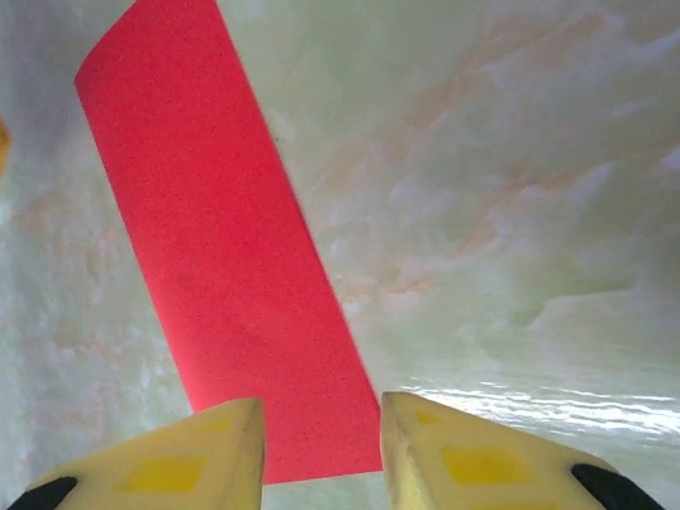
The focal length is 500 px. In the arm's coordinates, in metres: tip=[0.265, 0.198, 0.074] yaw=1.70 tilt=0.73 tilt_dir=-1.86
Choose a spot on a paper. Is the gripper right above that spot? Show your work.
Paper: at (220, 261)
Going straight down, the gripper lands at: (458, 324)
Gap right in the picture ~ -0.097 m
Gap up in the picture ~ 0.007 m
Picture right, in the arm's axes = (cos(yaw), sin(yaw)) = (cos(1.70), sin(1.70)) = (-0.129, 0.992)
Picture up, in the arm's axes = (-sin(yaw), cos(yaw)) = (-0.992, -0.129)
Move = gap right * picture right + gap up * picture up = -0.097 * (-0.129, 0.992) + 0.007 * (-0.992, -0.129) = (0.006, -0.097) m
Goal = tip + move = (0.265, 0.198) + (0.006, -0.097) = (0.271, 0.101) m
Distance to move = sqrt(0.006**2 + (-0.097)**2) = 0.097 m
Lined up (within 0.02 m)? 0.097 >= 0.02, so no
